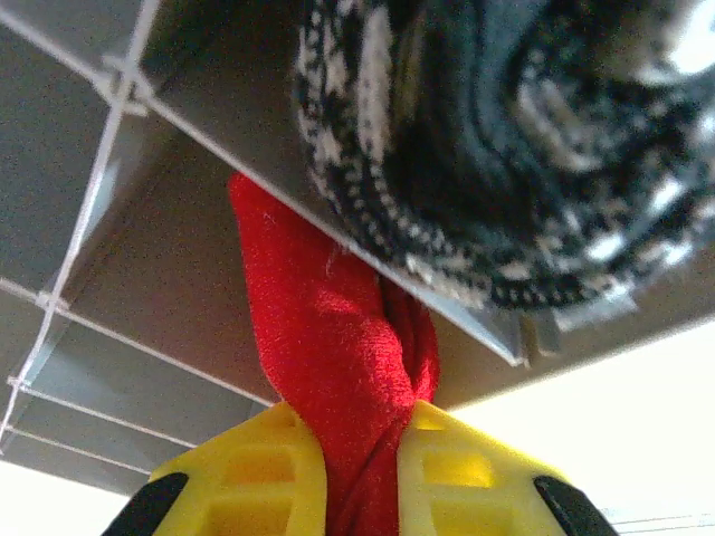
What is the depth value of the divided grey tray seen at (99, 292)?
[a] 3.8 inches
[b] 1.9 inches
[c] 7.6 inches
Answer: a
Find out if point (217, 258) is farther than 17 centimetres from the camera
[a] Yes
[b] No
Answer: b
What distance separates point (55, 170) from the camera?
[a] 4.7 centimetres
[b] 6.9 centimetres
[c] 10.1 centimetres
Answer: c
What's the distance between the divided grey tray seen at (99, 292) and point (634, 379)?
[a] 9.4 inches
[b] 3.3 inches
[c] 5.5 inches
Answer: a
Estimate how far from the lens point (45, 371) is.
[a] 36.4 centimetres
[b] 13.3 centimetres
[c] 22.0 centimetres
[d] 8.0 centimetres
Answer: b
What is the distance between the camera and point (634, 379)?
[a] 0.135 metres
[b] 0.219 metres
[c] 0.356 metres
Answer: b
